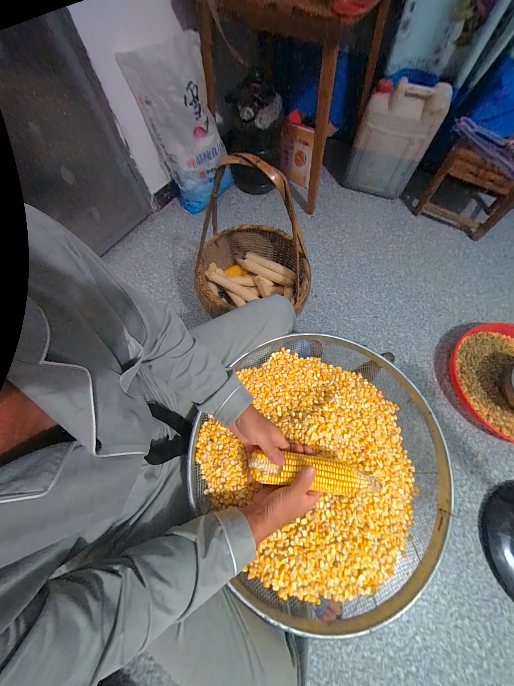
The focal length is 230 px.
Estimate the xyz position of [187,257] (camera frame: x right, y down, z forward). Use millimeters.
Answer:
(-329, -408, 1106)

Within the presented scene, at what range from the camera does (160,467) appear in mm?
407

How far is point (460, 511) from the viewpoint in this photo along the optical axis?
0.757 metres

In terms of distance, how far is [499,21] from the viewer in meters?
0.913

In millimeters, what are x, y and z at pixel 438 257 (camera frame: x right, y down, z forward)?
(912, -428, 1172)

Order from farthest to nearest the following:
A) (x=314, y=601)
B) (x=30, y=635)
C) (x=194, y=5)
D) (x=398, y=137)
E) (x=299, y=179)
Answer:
(x=299, y=179) → (x=398, y=137) → (x=194, y=5) → (x=314, y=601) → (x=30, y=635)

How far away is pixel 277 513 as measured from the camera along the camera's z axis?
14.43 inches

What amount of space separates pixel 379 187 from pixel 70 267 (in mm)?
1523

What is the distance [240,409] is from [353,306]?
839 millimetres

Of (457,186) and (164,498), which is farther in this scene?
(457,186)

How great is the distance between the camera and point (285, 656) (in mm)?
326

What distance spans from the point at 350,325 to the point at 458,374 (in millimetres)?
440

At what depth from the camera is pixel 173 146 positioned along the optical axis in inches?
37.25

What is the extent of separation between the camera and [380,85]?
1097mm

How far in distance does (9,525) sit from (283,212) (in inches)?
52.81

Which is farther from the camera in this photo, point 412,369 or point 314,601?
point 412,369

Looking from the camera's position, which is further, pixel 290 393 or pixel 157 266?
pixel 157 266

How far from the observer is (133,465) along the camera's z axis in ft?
0.995

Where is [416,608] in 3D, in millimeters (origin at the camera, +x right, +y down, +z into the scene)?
(456, 760, 668)

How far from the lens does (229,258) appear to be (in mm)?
948

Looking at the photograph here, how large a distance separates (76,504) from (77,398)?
0.356 feet

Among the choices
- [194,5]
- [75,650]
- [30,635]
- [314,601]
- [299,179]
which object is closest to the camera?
[30,635]

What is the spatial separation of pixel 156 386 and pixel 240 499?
26.9 centimetres
